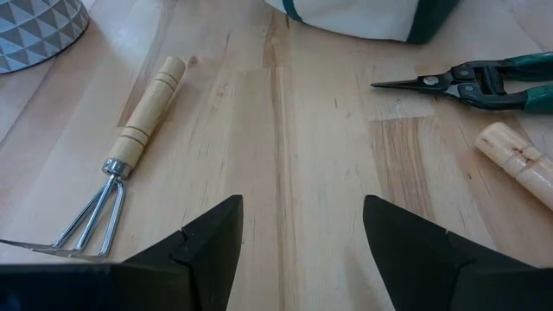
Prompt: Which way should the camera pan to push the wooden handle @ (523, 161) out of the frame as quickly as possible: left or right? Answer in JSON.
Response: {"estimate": "left"}

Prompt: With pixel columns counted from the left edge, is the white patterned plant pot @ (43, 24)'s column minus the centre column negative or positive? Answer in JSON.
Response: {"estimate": "negative"}

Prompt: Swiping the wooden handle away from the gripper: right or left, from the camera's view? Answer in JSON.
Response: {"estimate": "right"}

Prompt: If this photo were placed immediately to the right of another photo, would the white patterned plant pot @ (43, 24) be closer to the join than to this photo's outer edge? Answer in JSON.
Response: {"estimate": "yes"}

